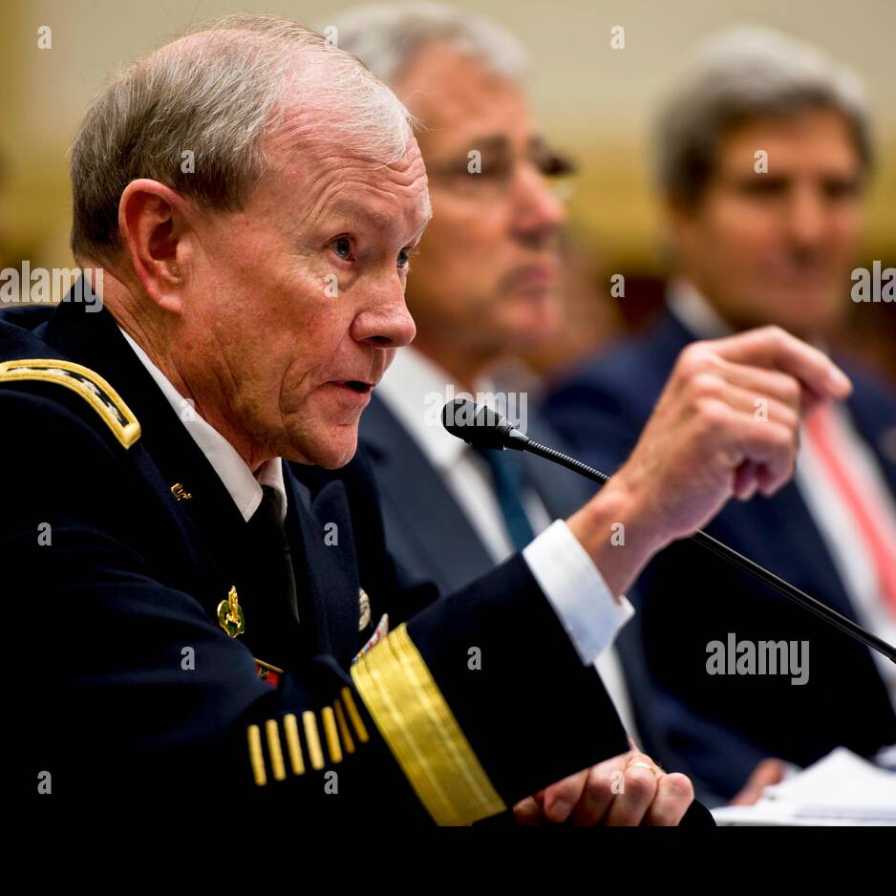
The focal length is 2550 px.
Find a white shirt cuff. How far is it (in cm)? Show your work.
Pixel: (576, 591)
Edge pixels: (543, 531), (608, 646)
Size in pixels = √((608 - 543)² + (646 - 531)²) = 132 px
Actual size ≈ 9.2 cm
Distance from the camera = focal length × actual size / size in pixels = 2550 × 9.2 / 132 = 177.7 cm
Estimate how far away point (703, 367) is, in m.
1.951
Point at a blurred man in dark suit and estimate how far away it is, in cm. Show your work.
Pixel: (851, 458)
Edge pixels: (739, 30), (820, 756)
Size in pixels = √((820 - 739)² + (756 - 30)²) = 731 px
Actual size ≈ 86.4 cm
Distance from the camera = focal length × actual size / size in pixels = 2550 × 86.4 / 731 = 301.4 cm
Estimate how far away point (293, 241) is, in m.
1.795
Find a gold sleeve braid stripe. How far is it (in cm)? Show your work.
Pixel: (425, 734)
Edge pixels: (375, 647), (475, 821)
Size in pixels = √((475 - 375)² + (821 - 647)²) = 201 px
Actual size ≈ 13.4 cm
Distance from the camera = focal length × actual size / size in pixels = 2550 × 13.4 / 201 = 170.0 cm
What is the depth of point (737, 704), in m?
2.687
